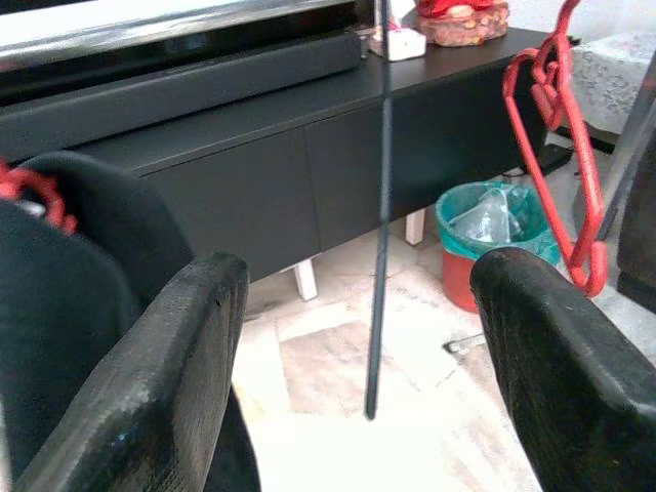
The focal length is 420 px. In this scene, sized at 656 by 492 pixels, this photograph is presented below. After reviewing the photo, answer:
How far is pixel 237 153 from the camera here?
0.778 metres

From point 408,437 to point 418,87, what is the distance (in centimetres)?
74.9

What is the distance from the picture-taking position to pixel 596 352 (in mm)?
61

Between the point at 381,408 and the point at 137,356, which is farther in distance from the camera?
the point at 381,408

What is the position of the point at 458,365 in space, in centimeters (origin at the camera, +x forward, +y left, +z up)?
(100.6, -29.8, -28.6)

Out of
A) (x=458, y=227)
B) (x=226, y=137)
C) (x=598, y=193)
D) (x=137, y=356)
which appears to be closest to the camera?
(x=137, y=356)

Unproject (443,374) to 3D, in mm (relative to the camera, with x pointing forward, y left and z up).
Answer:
(993, -258, -304)

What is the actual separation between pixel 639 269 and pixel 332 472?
0.878m

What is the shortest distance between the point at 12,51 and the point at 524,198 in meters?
1.133

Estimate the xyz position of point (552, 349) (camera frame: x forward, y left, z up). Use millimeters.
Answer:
(67, -35, -16)

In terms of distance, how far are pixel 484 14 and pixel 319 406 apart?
3.486 ft

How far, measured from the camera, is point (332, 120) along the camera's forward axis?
838 mm

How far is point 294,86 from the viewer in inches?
36.87

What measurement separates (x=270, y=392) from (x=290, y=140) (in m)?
0.588

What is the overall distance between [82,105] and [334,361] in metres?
0.774

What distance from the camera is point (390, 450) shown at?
870 mm

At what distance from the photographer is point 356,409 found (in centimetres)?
94.5

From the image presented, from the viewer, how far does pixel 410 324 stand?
1.114 metres

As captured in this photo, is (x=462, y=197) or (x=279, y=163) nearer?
(x=279, y=163)

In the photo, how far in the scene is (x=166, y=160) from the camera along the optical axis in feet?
2.386

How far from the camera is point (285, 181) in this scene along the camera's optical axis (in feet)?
2.805

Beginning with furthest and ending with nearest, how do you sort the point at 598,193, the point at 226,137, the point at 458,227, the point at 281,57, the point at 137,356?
1. the point at 458,227
2. the point at 281,57
3. the point at 226,137
4. the point at 598,193
5. the point at 137,356
